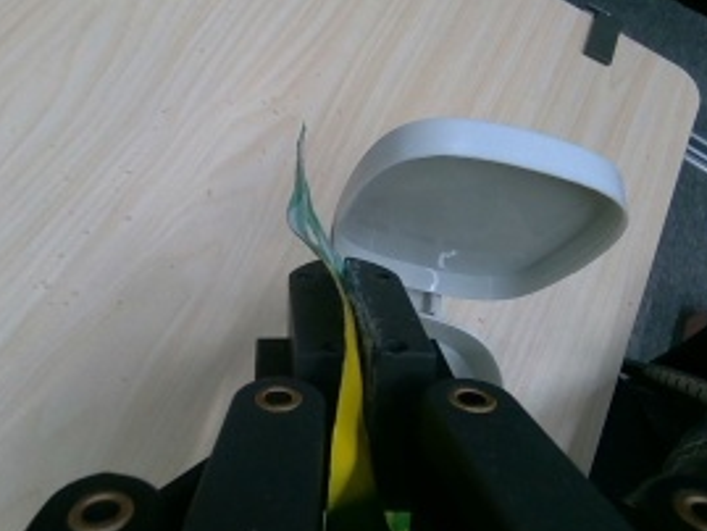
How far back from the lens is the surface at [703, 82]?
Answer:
1388mm
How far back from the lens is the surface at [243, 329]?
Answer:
288mm
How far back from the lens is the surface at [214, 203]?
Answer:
308mm
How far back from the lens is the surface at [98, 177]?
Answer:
295mm
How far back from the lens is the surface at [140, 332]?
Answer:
273mm
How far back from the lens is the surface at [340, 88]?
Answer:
358mm
